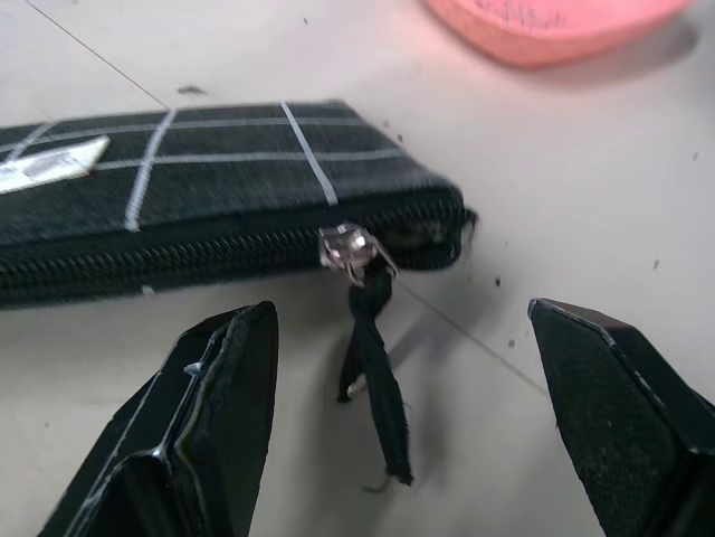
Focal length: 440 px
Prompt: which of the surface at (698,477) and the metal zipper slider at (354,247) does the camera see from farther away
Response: The metal zipper slider at (354,247)

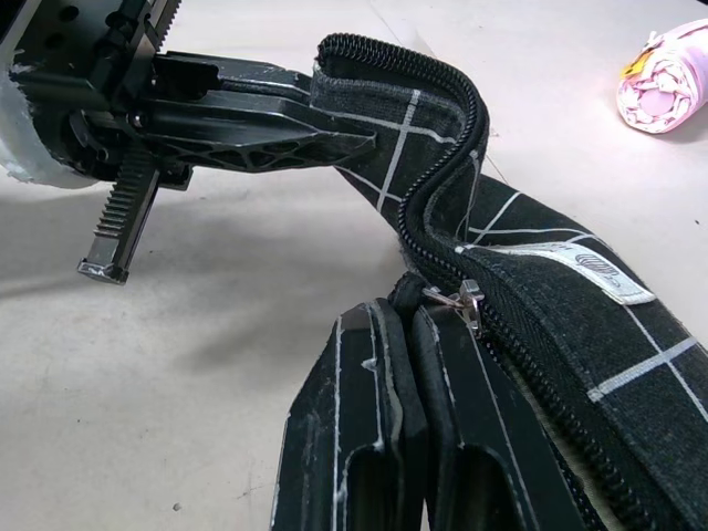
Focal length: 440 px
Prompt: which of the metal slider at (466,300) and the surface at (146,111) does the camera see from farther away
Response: The surface at (146,111)

